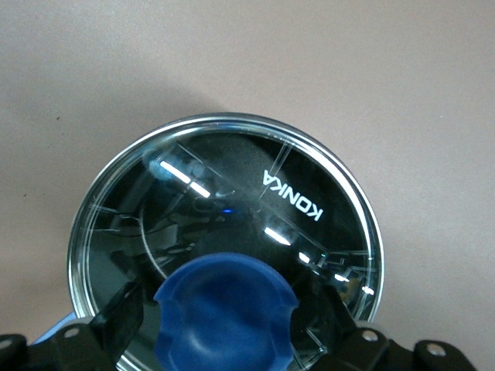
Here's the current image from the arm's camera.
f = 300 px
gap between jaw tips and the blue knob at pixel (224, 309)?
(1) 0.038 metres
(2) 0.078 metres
(1) 0.038 metres

